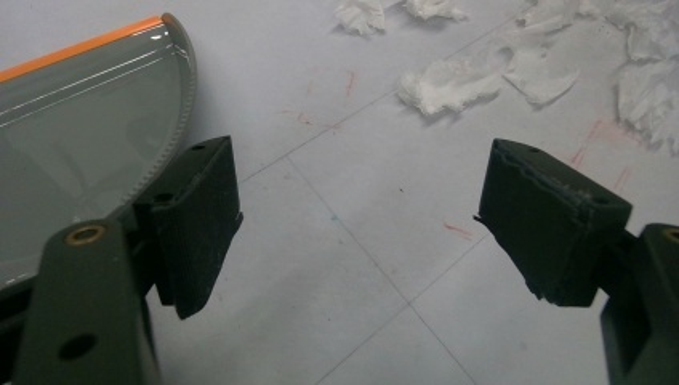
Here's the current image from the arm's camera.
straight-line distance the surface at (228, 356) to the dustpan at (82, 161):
12.6 cm
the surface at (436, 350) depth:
13.9 cm
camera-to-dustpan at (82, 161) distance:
17.6 cm
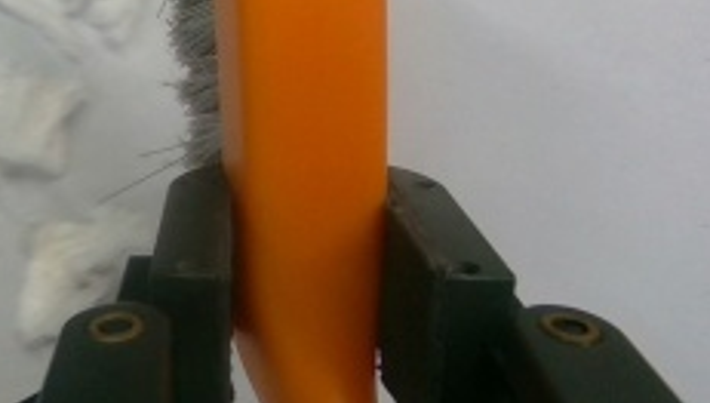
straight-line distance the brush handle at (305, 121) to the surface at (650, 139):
20.8 cm
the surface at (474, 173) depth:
24.2 cm
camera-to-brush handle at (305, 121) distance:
8.8 cm
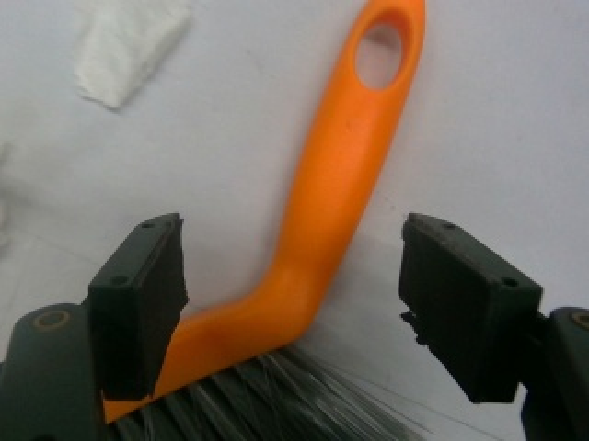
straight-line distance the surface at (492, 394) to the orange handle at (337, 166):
6.9 cm
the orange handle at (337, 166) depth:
11.9 cm
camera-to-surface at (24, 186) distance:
13.0 cm
